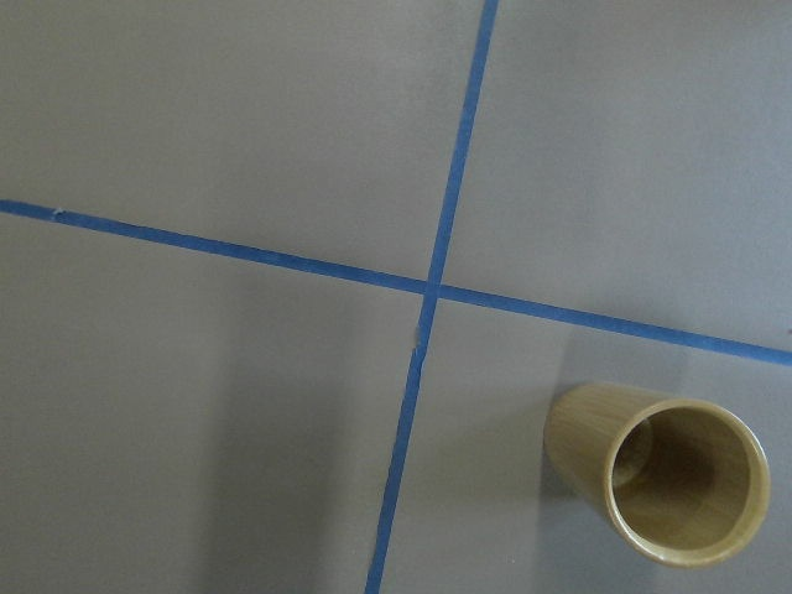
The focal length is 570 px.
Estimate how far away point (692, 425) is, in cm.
34.1
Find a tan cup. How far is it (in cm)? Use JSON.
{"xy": [672, 469], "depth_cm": 37.3}
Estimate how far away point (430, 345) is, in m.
0.419
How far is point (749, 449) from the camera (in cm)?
29.2
